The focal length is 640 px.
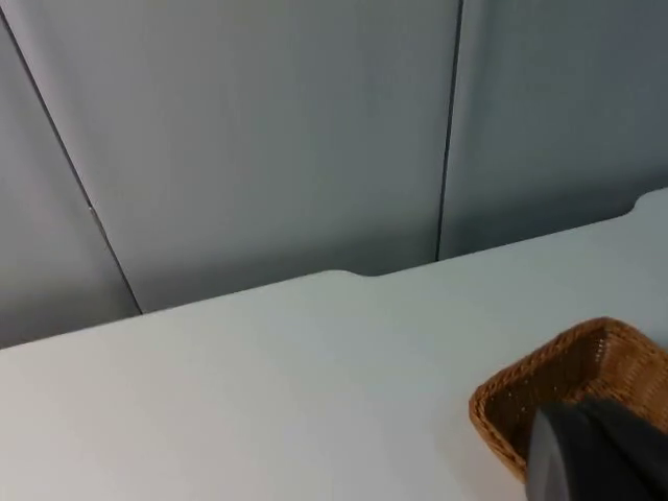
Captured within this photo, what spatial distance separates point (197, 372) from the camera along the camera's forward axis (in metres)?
0.70

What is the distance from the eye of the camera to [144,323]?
0.76m

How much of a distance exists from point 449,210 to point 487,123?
0.13m

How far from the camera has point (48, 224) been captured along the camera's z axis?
696mm

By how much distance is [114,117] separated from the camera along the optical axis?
0.62 meters

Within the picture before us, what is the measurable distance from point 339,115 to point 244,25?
0.461ft

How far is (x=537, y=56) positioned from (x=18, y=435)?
669 millimetres

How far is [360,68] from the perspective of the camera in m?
0.64

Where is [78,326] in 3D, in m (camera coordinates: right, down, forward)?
(-0.331, 0.082, 0.823)

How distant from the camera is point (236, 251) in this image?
787 millimetres

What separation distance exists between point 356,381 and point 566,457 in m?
0.59

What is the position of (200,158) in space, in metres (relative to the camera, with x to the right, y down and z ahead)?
(-0.144, -0.110, 0.676)

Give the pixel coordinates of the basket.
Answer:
[544, 381]

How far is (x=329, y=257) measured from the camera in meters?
0.83

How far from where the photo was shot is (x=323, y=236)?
80.5cm
